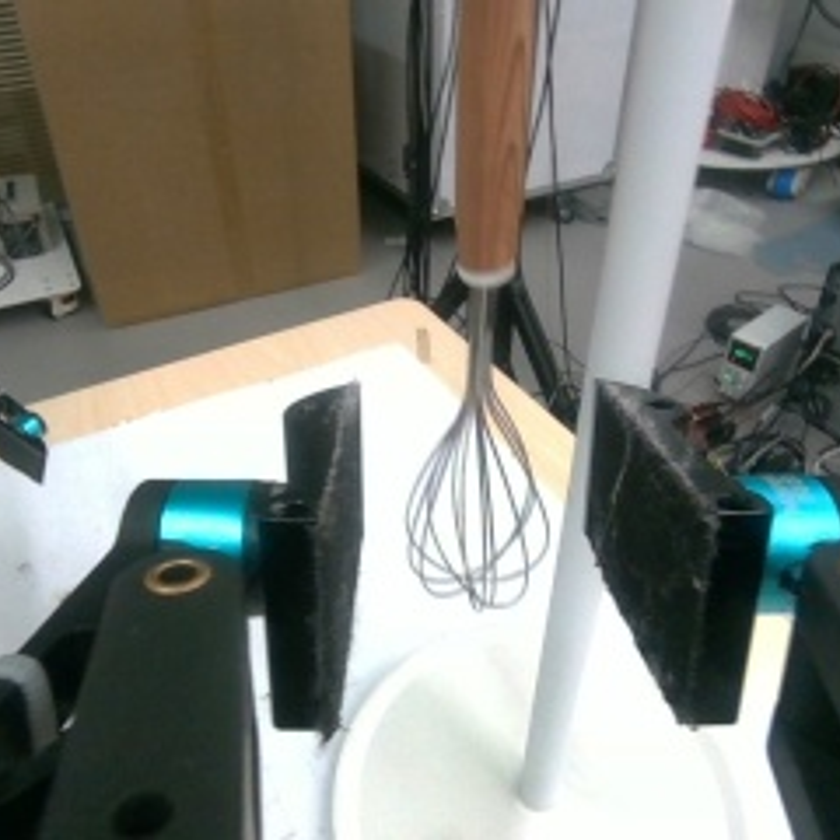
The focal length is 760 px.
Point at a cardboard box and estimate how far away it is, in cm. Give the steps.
Position in the image: (194, 92)
Opposite edges: (61, 163), (355, 148)
Span in pixels = sqrt((355 - 61)^2 + (163 - 148)^2) = 294 px
Actual span ≈ 72.6 cm
Distance from the camera = focal length * actual span / span in pixels = 760 * 72.6 / 294 = 187.7 cm
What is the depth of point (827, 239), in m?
2.379
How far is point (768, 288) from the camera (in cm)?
214.5
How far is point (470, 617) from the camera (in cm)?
48.3
